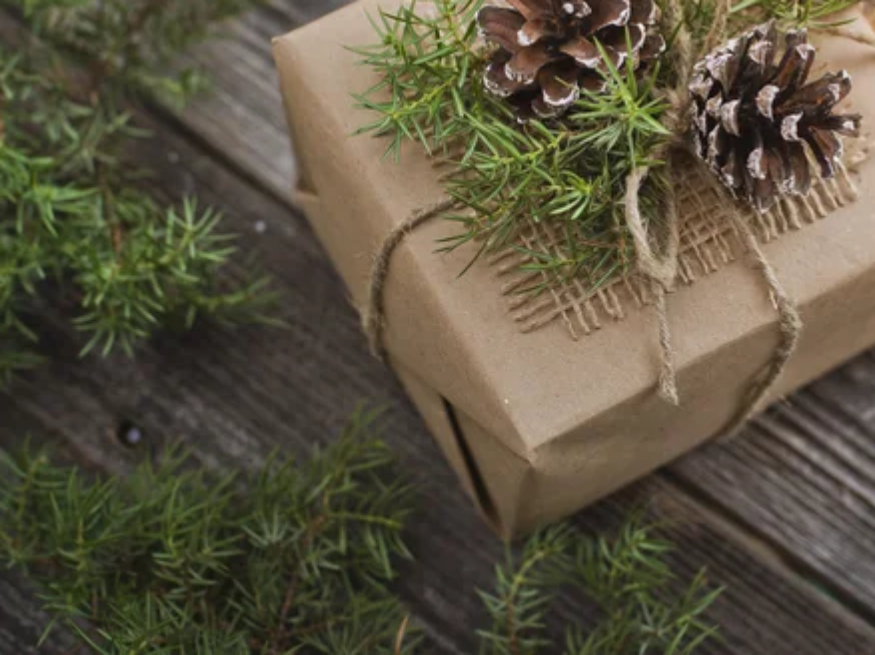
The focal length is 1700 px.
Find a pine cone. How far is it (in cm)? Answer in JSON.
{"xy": [768, 116], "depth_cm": 44.9}
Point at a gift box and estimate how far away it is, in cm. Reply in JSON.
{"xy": [598, 348], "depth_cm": 48.2}
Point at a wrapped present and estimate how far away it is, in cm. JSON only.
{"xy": [706, 234], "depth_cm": 48.9}
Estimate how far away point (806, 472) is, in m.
0.58
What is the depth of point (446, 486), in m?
0.57
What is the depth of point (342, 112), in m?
0.50
